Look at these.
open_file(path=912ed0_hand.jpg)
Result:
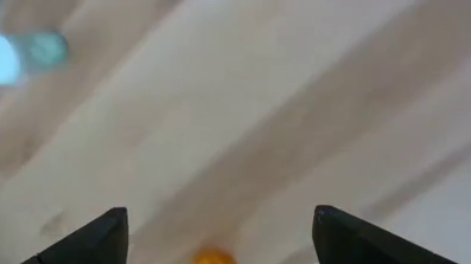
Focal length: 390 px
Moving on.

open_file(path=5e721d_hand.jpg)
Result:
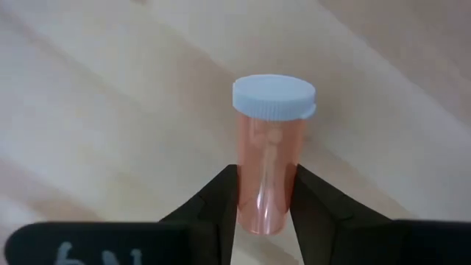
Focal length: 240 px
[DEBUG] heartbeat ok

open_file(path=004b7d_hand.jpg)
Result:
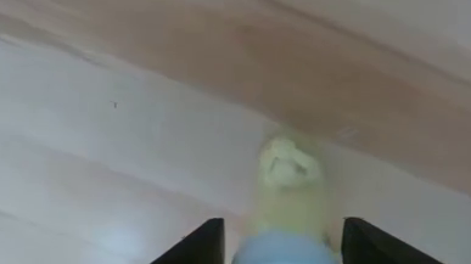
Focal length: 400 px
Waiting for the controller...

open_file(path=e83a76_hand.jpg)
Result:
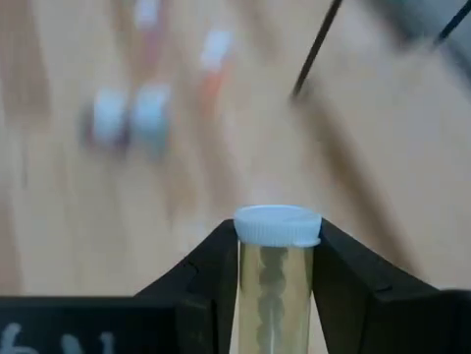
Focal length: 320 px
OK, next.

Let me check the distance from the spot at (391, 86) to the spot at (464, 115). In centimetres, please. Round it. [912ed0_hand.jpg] 5 cm
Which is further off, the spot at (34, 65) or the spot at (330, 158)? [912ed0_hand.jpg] the spot at (330, 158)
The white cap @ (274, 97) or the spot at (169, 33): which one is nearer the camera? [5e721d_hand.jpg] the white cap @ (274, 97)
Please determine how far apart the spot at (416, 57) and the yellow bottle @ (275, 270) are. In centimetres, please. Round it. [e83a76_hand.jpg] 43 cm
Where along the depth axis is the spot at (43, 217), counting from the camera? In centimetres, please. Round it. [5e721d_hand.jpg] 18 cm
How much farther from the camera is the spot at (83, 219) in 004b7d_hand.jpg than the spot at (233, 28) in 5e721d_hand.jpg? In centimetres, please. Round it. 7 cm
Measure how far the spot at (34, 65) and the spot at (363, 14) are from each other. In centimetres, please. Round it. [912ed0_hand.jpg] 19 cm
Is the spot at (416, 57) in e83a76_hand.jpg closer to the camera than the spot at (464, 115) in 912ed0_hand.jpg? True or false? false
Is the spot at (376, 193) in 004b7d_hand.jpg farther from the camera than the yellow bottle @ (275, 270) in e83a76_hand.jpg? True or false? true
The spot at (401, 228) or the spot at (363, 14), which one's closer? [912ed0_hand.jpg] the spot at (363, 14)
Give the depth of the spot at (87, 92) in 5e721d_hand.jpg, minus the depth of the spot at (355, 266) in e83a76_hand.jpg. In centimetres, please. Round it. 6 cm
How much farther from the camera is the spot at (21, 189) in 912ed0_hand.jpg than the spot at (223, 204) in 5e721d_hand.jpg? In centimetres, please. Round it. 20 cm
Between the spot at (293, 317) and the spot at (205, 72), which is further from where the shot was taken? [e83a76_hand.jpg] the spot at (205, 72)
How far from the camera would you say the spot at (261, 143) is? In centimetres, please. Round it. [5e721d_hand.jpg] 8 cm
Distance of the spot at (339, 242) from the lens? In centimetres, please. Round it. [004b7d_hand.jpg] 16 cm
